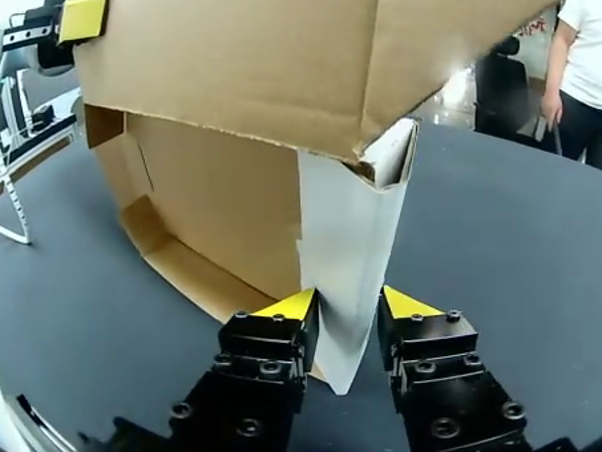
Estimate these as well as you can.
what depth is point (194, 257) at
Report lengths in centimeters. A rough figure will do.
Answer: 22 cm
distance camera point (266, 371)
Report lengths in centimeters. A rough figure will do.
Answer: 7 cm
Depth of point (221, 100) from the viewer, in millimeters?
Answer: 63 mm
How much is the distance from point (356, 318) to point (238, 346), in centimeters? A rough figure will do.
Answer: 4 cm
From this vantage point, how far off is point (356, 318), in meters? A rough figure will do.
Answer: 0.09 m
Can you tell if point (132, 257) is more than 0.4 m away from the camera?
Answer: no
